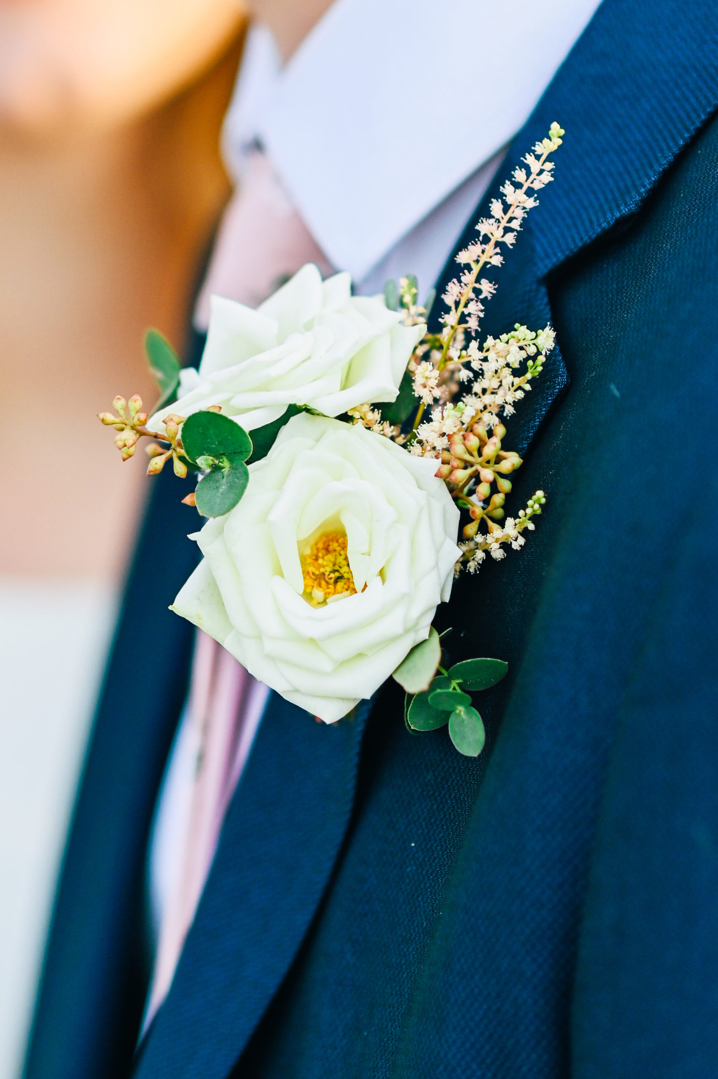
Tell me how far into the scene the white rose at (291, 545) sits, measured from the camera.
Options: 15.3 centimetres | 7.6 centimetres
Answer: 15.3 centimetres
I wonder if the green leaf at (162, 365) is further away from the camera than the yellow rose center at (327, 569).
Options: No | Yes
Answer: Yes
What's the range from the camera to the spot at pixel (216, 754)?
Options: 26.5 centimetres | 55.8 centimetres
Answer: 26.5 centimetres
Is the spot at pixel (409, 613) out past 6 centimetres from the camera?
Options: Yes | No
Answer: Yes
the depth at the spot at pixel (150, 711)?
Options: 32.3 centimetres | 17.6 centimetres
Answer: 32.3 centimetres
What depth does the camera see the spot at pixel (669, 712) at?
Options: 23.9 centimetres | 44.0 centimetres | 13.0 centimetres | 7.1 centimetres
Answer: 13.0 centimetres
